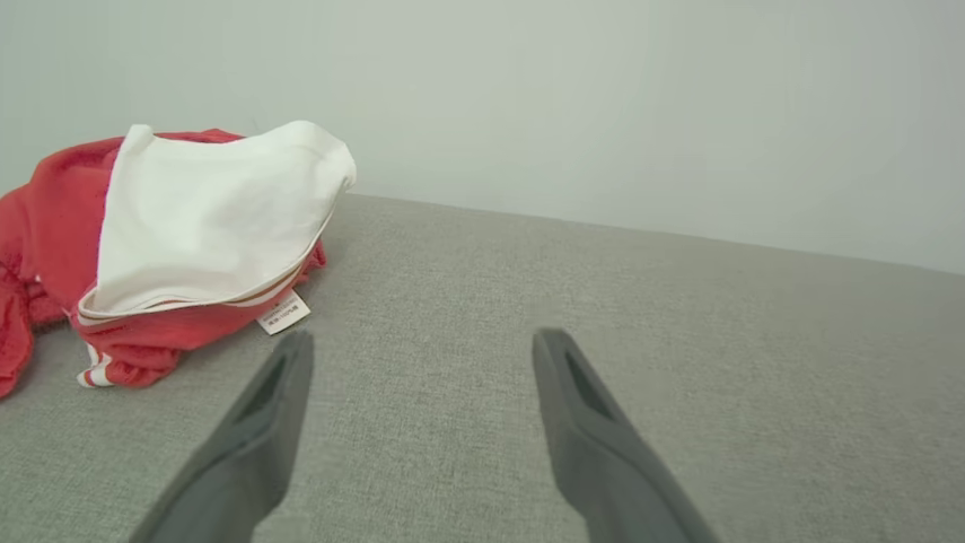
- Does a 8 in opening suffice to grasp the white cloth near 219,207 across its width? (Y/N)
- Y.
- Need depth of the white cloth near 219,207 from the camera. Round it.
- ~11 in.
